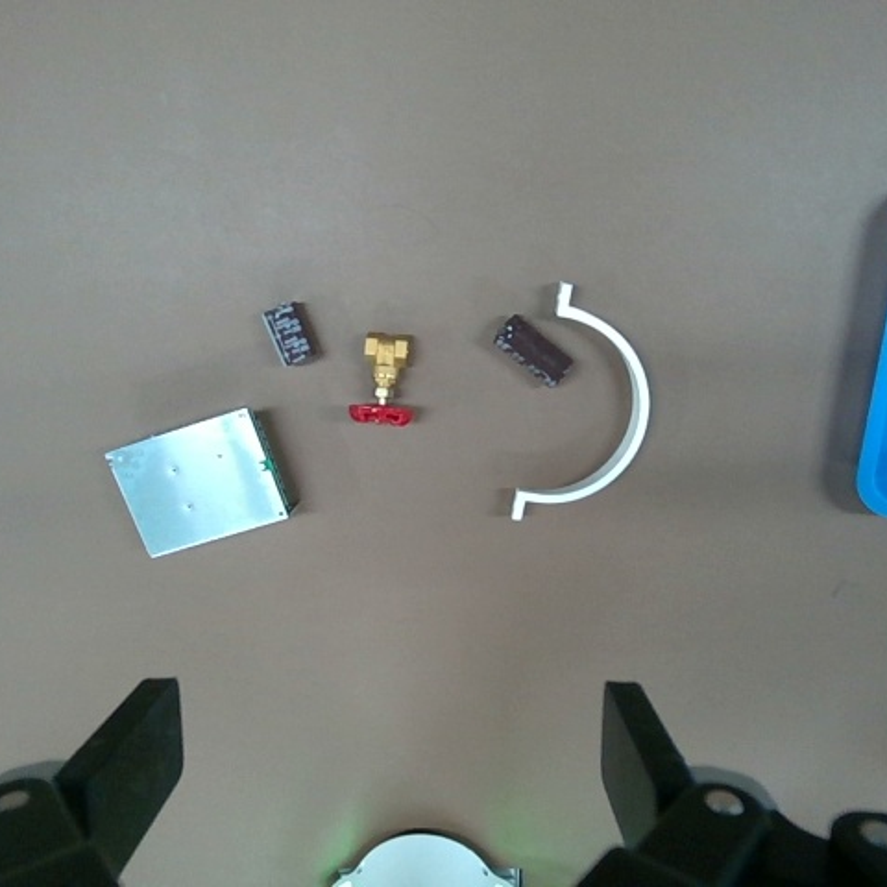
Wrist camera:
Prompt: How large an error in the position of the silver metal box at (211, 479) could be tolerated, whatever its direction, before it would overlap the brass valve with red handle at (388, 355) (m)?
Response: 0.074 meters

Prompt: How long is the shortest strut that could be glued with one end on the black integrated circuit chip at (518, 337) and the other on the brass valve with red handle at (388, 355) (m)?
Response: 0.068 meters

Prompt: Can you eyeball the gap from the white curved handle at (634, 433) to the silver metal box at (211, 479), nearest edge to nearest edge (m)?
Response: 0.184 meters

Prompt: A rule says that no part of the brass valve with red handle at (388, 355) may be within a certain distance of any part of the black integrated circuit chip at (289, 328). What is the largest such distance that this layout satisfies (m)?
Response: 0.037 meters

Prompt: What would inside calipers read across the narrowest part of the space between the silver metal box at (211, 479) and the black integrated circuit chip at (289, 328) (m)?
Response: 0.047 meters

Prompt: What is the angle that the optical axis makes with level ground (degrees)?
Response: 77 degrees

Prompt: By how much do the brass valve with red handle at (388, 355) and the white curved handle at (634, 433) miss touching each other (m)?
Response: 0.100 meters

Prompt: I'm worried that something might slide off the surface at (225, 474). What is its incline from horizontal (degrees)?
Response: 0 degrees

